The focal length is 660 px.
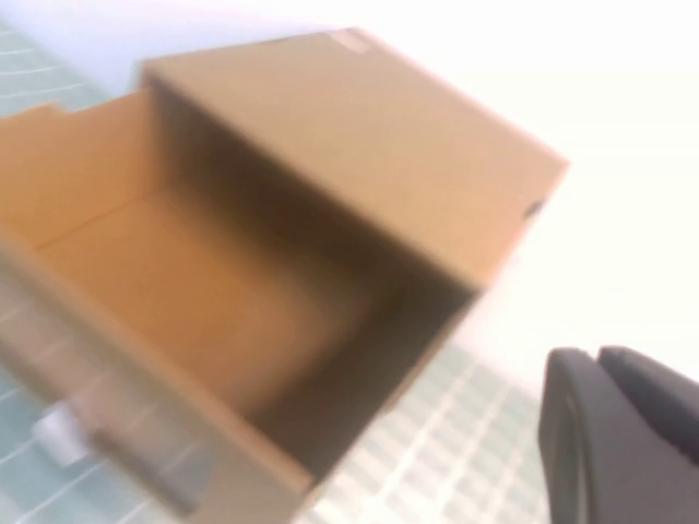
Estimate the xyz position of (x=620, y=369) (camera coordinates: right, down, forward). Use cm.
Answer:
(4.3, 1.5, 10.3)

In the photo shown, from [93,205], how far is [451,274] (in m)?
0.280

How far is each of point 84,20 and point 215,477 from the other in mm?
748

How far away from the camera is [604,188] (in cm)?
64.3

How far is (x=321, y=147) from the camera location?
1.598ft

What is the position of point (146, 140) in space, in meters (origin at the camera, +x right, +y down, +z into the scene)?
(-0.151, -0.101, 0.517)

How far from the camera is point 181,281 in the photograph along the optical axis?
1.694 ft

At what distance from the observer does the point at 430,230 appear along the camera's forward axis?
45.9 cm

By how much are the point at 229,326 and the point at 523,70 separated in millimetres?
370

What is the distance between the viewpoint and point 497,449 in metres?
0.737

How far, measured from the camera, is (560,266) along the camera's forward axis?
70.2 centimetres

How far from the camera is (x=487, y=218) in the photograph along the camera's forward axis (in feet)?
1.665

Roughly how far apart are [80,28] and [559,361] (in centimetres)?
92.6

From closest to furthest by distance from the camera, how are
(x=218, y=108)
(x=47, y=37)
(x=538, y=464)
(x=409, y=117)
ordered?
1. (x=218, y=108)
2. (x=409, y=117)
3. (x=538, y=464)
4. (x=47, y=37)

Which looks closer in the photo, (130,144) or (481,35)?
(130,144)

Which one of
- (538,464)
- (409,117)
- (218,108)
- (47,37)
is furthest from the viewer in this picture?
(47,37)

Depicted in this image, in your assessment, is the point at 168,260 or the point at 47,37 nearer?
the point at 168,260

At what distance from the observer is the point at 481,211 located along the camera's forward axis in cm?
51.3

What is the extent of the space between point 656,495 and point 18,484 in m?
0.524

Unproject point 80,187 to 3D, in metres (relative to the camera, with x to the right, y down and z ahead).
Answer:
(-0.192, -0.061, 0.490)

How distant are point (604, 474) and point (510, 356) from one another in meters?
0.744

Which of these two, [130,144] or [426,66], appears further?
[426,66]

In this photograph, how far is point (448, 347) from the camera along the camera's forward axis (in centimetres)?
84.2
